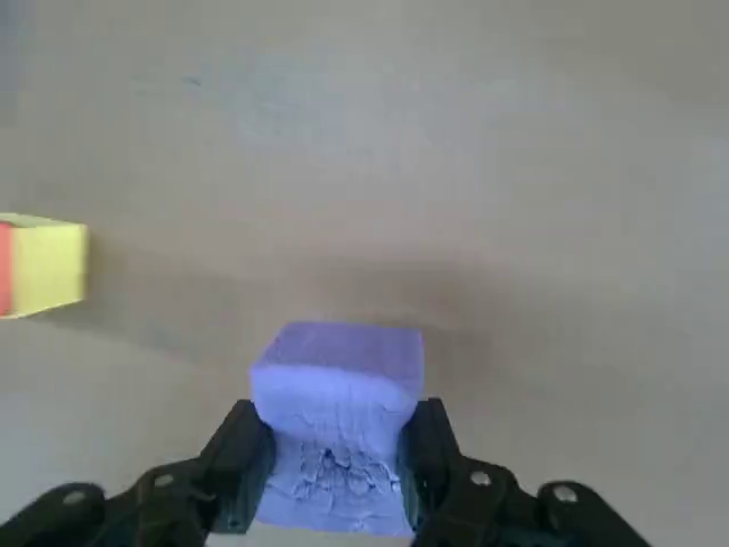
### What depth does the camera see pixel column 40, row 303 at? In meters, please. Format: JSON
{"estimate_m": 0.30}

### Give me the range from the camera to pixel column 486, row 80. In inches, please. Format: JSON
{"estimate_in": 11}

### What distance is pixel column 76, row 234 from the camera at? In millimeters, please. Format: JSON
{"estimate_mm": 323}

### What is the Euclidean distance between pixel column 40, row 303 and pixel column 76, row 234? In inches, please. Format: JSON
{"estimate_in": 2}

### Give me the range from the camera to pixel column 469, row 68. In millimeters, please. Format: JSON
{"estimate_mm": 282}

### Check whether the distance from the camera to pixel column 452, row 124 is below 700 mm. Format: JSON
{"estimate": true}

